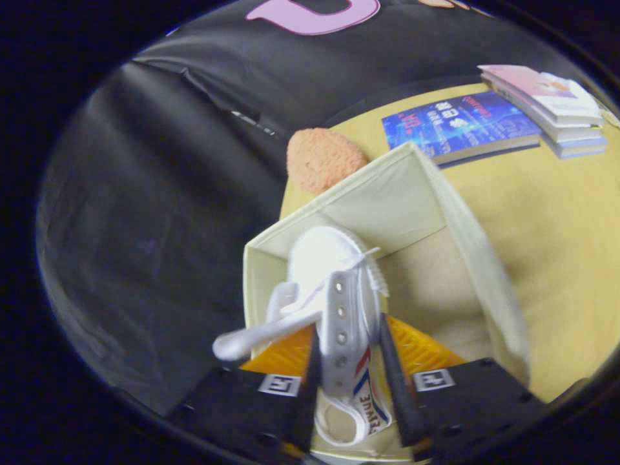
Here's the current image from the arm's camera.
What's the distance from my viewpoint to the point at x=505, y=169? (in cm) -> Somewhere near 18.9 centimeters.
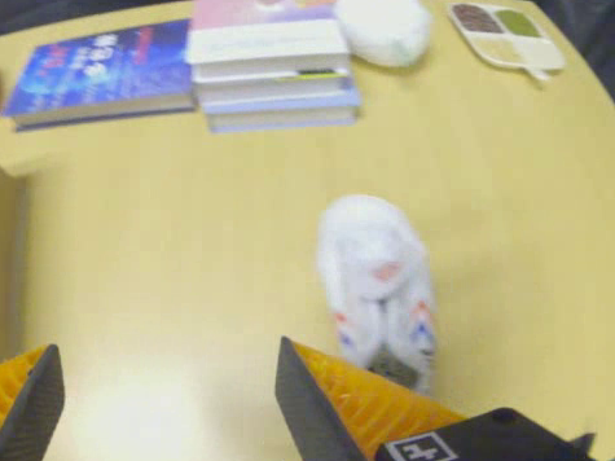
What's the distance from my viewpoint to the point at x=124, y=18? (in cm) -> Somewhere near 56.4 centimeters.
